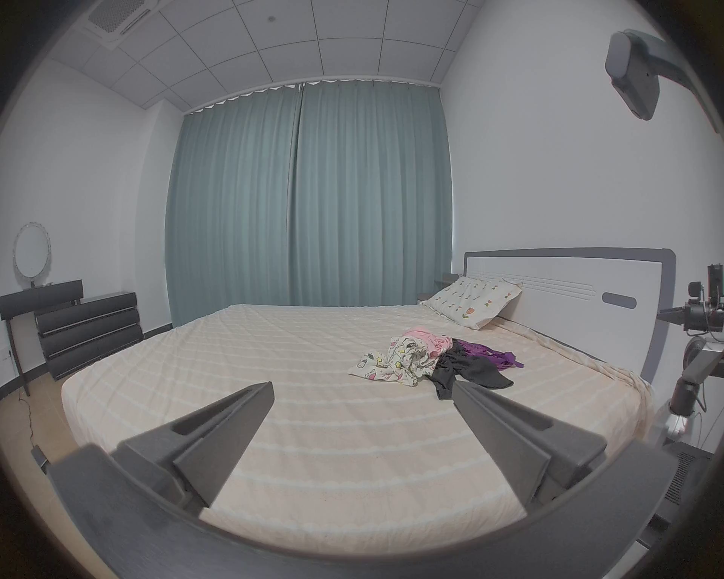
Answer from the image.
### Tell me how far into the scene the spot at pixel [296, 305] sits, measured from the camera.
192 cm.

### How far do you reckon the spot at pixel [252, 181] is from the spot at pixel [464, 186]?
210 cm.

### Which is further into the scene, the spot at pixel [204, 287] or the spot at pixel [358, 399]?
The spot at pixel [204, 287].

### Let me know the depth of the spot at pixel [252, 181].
173 cm.

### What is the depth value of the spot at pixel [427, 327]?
104 cm.

